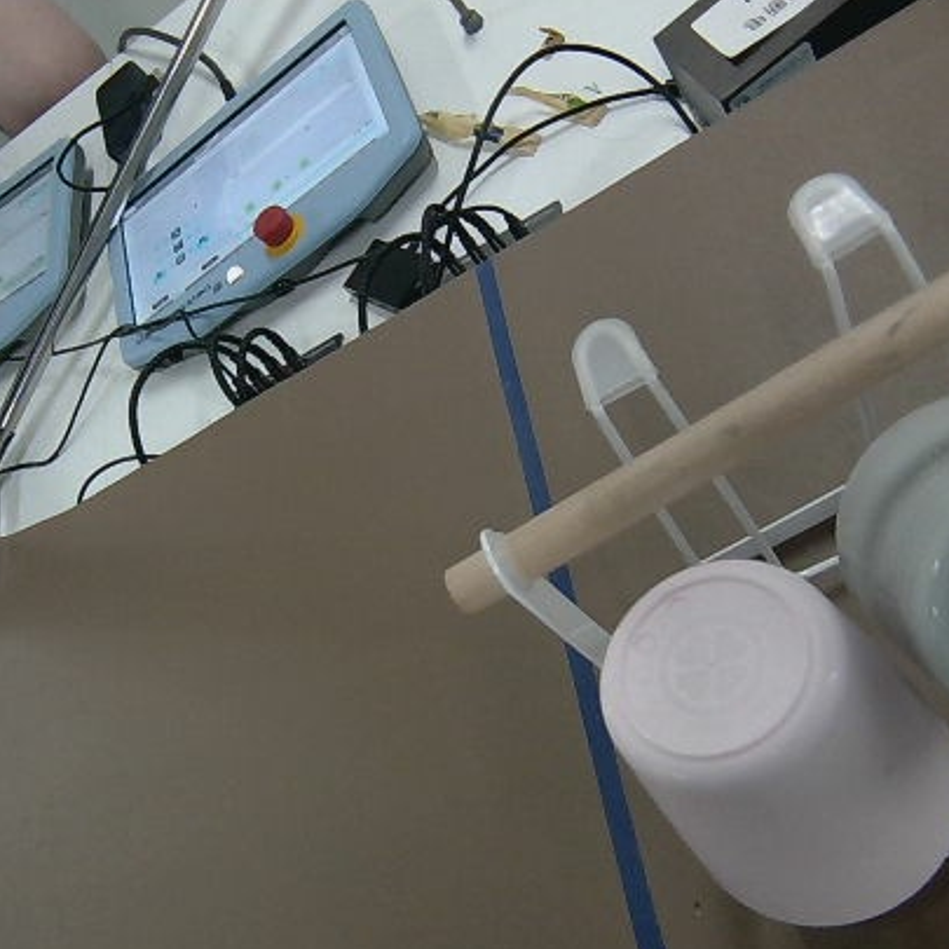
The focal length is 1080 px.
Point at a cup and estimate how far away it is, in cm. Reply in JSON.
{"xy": [762, 720], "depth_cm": 22.8}
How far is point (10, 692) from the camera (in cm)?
64.5
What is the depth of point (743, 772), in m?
0.23
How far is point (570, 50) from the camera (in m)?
0.71
